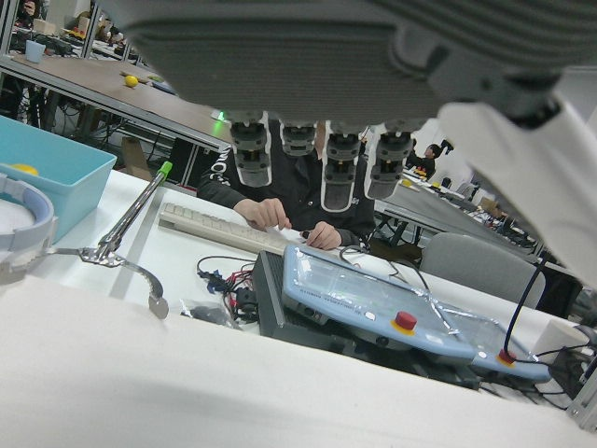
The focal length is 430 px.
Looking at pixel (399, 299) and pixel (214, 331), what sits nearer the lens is pixel (214, 331).
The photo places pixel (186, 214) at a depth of 912 millimetres.
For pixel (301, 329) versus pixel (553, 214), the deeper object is pixel (301, 329).
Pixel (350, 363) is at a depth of 500 millimetres.
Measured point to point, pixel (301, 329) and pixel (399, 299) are 223 millimetres apart.
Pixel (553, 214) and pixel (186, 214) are 878 millimetres apart.
